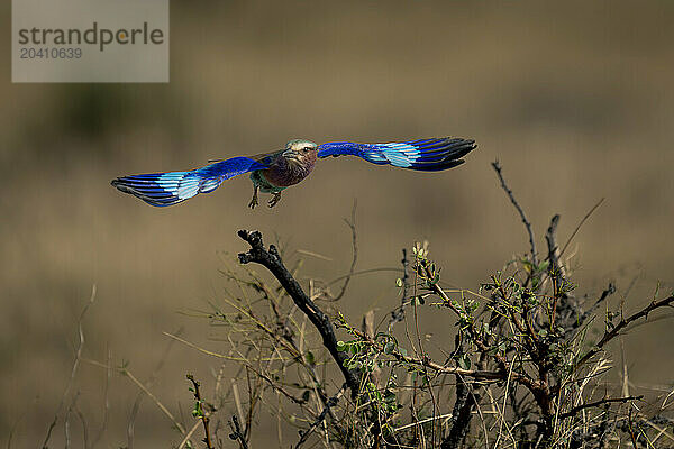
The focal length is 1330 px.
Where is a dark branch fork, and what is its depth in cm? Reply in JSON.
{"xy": [298, 299], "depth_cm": 214.9}
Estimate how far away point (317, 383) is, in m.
2.47
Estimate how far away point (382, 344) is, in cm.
211.6
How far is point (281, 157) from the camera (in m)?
1.83
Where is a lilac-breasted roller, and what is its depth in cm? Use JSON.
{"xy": [291, 167], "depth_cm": 182.6}
